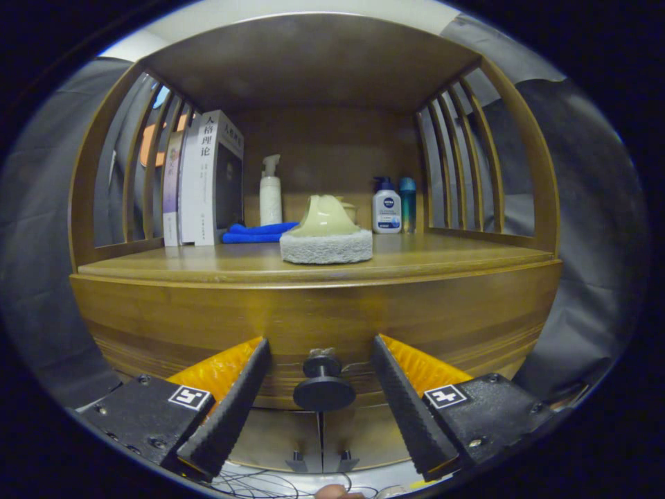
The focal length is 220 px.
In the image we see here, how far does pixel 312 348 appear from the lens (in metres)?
0.134

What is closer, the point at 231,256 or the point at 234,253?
the point at 231,256

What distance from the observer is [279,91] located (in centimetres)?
35.0

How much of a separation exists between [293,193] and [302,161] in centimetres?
8.7

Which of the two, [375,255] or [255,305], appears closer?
[255,305]

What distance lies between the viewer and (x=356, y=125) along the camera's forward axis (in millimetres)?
454

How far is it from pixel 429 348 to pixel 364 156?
1.519ft

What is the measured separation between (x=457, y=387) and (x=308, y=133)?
21.51 inches

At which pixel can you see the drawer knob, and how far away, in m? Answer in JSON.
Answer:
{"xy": [323, 388], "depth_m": 0.100}

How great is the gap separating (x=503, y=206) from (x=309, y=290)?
304 millimetres

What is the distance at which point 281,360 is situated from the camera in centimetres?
13.4

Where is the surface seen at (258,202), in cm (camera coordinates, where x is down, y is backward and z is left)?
(-12.0, -45.9, 16.0)

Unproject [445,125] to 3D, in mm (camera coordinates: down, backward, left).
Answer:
(-288, -340, -232)

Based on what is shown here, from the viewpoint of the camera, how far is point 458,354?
14.6 centimetres

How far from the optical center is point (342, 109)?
44.4 cm

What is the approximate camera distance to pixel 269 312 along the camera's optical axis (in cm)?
12.9

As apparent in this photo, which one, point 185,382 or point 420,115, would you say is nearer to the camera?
point 185,382

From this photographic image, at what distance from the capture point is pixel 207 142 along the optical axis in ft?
0.911
